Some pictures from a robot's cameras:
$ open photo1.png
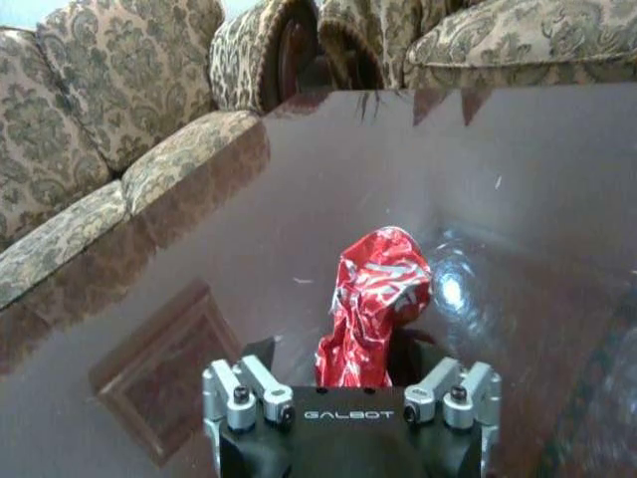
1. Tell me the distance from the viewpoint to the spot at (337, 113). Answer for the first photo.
63.6cm.
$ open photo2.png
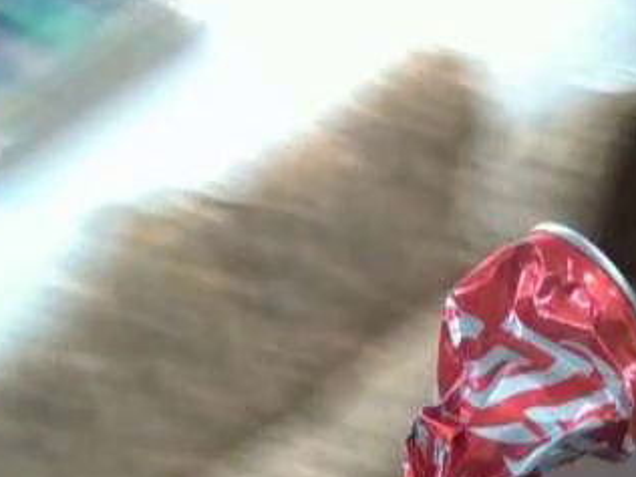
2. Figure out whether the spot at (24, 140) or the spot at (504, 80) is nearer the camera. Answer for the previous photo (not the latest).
The spot at (504, 80).
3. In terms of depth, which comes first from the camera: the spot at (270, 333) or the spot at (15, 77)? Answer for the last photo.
The spot at (270, 333).
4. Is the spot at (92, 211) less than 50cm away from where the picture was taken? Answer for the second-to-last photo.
No.
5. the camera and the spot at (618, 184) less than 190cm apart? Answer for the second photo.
Yes.
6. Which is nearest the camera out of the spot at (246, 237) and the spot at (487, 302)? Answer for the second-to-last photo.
The spot at (487, 302).
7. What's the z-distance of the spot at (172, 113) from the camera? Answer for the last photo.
195.1cm.
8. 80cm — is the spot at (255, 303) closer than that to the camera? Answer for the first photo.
Yes.
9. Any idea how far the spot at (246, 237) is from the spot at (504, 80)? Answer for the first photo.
69.9cm.
